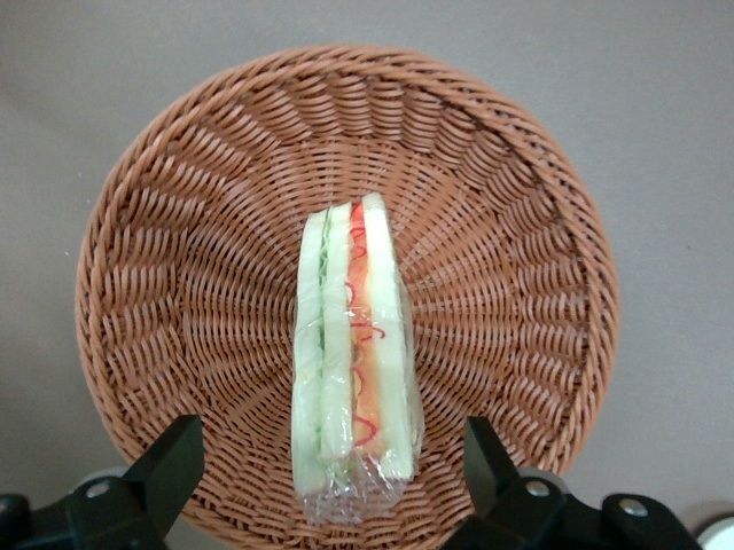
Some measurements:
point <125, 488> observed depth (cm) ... 10.7
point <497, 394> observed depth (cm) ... 28.3
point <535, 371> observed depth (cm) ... 26.7
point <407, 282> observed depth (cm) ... 27.4
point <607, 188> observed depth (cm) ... 27.9
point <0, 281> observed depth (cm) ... 29.8
